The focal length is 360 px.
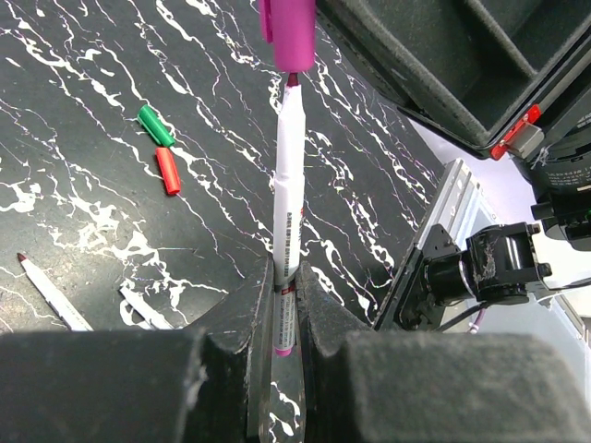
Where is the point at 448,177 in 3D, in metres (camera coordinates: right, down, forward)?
(0.281, -0.081, 0.637)

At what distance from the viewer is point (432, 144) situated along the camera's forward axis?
2.124ft

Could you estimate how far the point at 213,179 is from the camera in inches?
14.03

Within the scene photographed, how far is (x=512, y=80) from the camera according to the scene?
0.361 feet

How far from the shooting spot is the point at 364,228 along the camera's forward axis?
0.464 meters

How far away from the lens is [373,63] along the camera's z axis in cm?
11.5

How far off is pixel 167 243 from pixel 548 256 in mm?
378

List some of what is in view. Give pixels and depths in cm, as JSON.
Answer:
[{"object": "purple-ended white pen", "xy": [286, 194], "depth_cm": 11.6}, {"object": "green cap", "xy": [155, 125], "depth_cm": 32.7}, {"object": "red-tipped pen", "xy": [51, 291], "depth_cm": 24.5}, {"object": "red cap", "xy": [168, 171], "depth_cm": 32.0}, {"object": "purple cap", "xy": [288, 32], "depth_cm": 8.9}]

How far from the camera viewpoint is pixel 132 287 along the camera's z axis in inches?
11.08

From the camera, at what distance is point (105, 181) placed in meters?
0.295

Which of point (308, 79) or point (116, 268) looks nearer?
point (116, 268)

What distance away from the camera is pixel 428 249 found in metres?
0.519

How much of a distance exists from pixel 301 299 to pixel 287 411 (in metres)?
0.263

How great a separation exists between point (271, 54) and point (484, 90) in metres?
0.404

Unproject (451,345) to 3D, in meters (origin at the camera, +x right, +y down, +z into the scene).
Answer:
(0.015, 0.011, 0.033)

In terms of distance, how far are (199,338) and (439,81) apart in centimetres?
9.5

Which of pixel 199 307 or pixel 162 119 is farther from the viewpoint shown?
pixel 162 119

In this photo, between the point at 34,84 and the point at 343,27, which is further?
the point at 34,84
